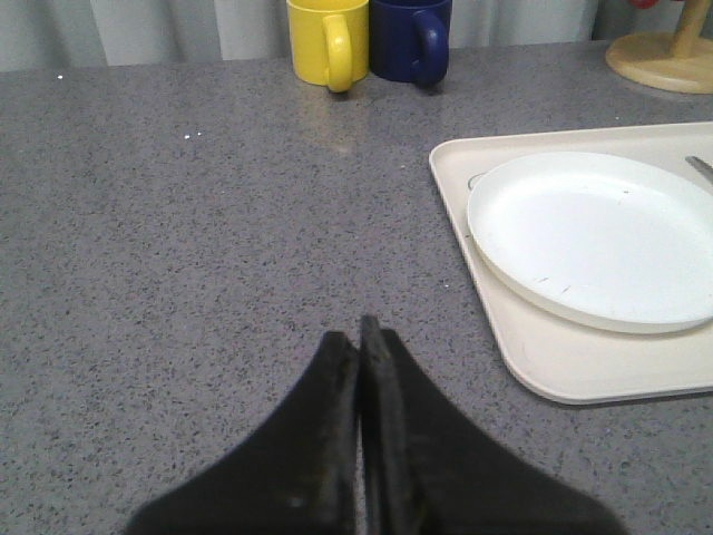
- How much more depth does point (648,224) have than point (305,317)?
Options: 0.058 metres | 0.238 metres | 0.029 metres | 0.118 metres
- 0.058 metres
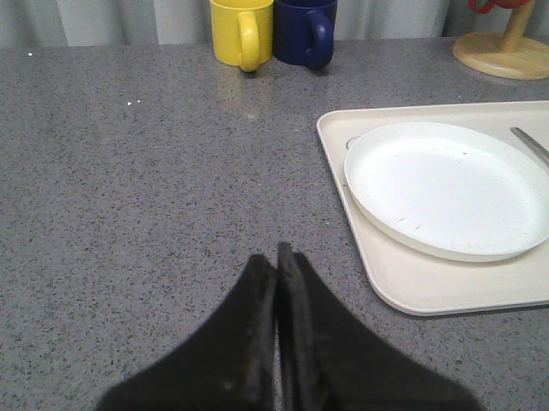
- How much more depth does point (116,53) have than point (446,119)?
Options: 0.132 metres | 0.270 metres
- 0.132 metres
